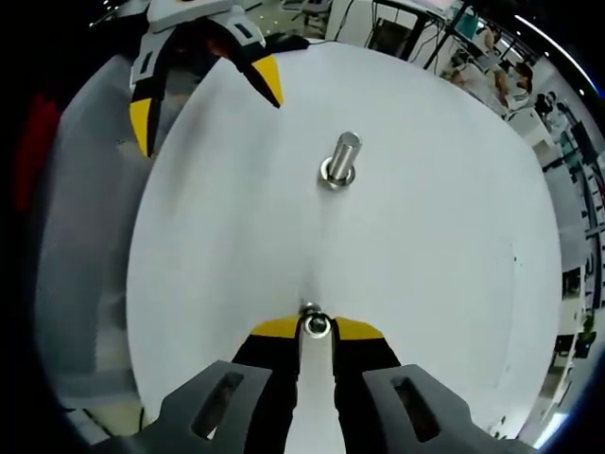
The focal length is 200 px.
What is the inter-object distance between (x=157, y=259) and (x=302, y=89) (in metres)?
0.298

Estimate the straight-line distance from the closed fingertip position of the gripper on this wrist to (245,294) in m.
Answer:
0.079

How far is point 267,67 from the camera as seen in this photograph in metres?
0.118

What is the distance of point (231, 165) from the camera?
0.203 metres

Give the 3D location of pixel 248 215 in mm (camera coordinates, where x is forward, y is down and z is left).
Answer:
(191, -16, 60)

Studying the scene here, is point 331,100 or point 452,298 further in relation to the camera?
point 331,100

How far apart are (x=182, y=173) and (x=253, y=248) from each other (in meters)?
0.129

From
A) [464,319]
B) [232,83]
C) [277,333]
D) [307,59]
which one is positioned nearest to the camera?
[277,333]

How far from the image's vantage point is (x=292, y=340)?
77 millimetres

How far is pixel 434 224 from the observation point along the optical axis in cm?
21.1

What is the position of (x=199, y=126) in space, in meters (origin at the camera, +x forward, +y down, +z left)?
(0.215, -0.143, 0.148)

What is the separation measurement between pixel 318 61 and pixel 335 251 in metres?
0.351

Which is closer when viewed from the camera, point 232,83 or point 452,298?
point 452,298

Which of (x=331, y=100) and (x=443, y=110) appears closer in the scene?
(x=331, y=100)

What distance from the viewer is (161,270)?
0.167 meters

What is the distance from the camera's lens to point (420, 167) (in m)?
0.230

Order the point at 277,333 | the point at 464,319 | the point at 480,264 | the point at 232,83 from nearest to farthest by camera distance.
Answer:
the point at 277,333
the point at 464,319
the point at 480,264
the point at 232,83

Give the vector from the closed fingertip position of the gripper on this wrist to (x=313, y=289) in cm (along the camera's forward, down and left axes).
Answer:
(5.4, -0.8, 0.1)

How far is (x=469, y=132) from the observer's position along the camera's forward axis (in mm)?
279

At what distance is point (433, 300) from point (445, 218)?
10.4 cm

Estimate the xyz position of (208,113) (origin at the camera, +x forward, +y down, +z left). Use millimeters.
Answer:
(222, -168, 144)

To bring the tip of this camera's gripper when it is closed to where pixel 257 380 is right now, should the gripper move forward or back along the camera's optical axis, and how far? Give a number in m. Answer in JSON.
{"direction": "back", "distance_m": 0.076}

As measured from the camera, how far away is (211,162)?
0.202 m

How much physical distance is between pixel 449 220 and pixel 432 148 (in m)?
0.115

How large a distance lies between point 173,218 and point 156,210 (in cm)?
3.0

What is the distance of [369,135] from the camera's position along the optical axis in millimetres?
233

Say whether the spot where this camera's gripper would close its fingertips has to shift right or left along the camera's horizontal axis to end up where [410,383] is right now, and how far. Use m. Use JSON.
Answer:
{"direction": "right", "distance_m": 0.029}
